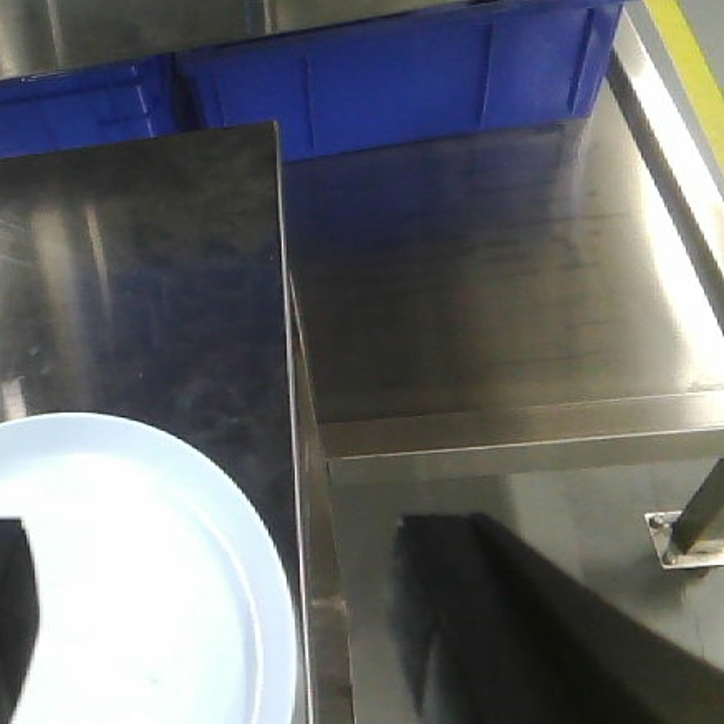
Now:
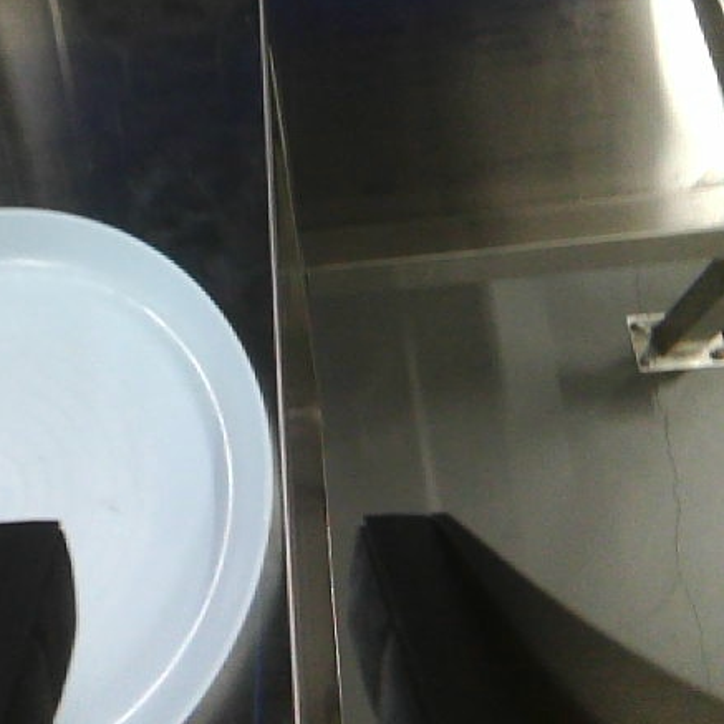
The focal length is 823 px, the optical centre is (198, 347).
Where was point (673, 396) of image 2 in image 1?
[700, 595]
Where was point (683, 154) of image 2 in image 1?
[679, 359]
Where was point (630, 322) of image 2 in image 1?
[648, 518]
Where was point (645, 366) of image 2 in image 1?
[668, 564]
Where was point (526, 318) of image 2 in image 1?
[546, 512]
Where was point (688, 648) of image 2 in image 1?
out of view
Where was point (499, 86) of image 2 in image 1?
[501, 295]
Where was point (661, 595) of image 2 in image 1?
out of view
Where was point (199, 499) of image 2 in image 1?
[231, 680]
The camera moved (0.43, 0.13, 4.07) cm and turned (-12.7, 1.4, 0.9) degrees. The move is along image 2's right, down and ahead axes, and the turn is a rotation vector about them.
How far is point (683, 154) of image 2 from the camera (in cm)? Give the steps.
Match in image 1: (679, 359)
Lens distortion: too large to triangulate
Estimated depth ≈ 71.0 cm
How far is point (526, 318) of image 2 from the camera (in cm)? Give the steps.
Match in image 1: (546, 512)
Lens distortion: small
Corrected for the turn = (546, 512) rotated by (12.7, -1.4, -0.9) degrees = (517, 322)
Parallax in x = 517 - 526 = -9 px, too small to triangulate
Estimated depth ≈ 104.6 cm
